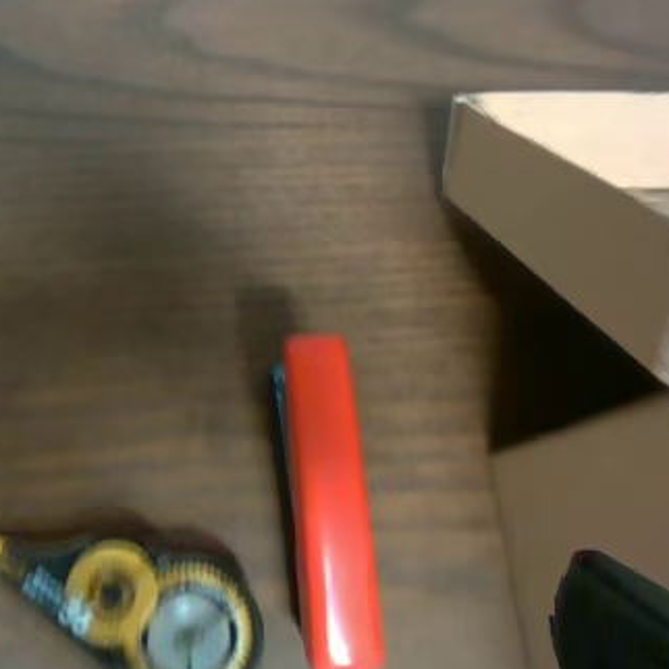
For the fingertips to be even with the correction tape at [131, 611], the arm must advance 8.2cm.
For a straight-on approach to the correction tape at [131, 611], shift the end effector 3.4cm left and 9.3cm down.
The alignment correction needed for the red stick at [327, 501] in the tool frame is 2.6cm right and 5.8cm down.
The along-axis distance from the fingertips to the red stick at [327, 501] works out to 9.1cm.
